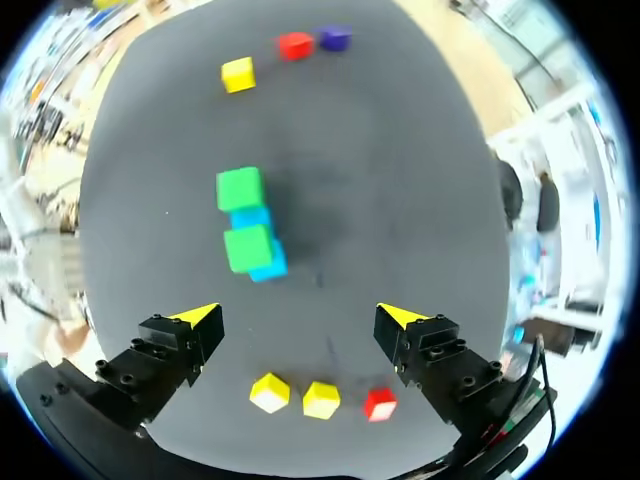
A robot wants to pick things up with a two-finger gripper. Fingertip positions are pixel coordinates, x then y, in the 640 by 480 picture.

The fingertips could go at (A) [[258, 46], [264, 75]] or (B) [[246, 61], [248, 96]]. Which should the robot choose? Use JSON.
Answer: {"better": "B", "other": "slips"}

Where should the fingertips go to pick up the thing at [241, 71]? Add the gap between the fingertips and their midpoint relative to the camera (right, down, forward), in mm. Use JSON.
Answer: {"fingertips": [[219, 85], [262, 74]], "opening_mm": 56, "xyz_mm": [-81, -192, 203]}

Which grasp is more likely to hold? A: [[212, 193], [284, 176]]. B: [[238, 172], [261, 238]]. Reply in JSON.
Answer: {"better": "A", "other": "blocked"}

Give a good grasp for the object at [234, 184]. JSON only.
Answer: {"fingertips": [[210, 195], [292, 198]]}

